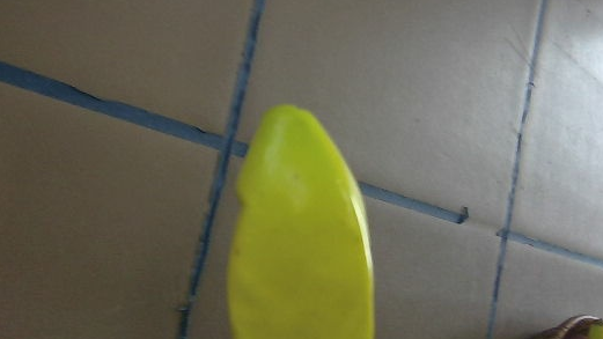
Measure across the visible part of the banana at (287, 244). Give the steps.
Actual size ≈ 4.0 cm
Edge pixels: (232, 244), (368, 244)
Size in the image = 368 − 232 = 136 px
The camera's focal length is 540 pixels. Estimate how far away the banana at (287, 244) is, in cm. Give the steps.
Distance from the camera = focal length × actual size / size in the image = 540 × 4.0 / 136 = 15.9 cm
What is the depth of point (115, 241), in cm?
32.8
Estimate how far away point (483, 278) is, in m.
0.58
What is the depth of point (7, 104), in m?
0.29
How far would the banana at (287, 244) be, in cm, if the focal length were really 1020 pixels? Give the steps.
Distance from the camera = focal length × actual size / size in the image = 1020 × 4.0 / 136 = 30.0 cm
